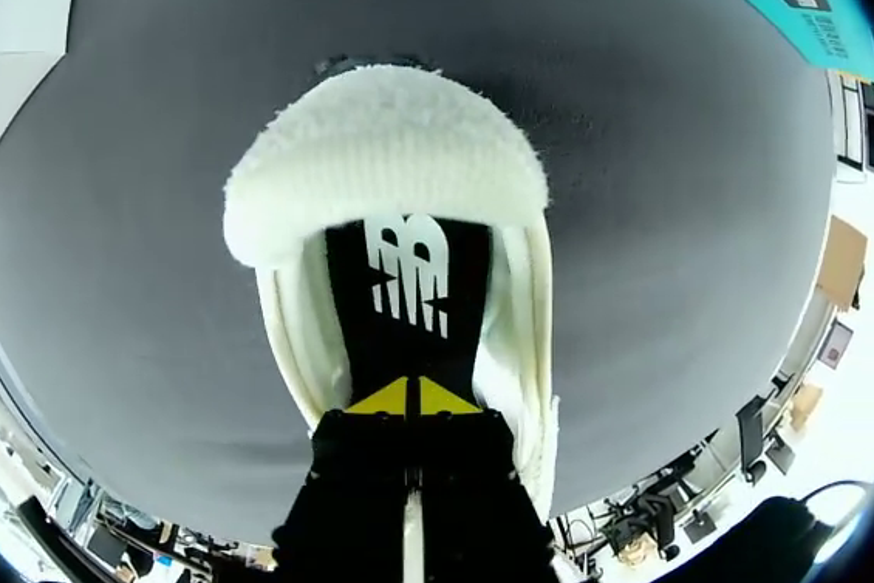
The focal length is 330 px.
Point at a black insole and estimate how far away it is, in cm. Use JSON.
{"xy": [407, 274], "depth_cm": 11.9}
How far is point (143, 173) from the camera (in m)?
0.125
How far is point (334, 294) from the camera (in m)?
0.126
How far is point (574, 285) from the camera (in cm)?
17.6
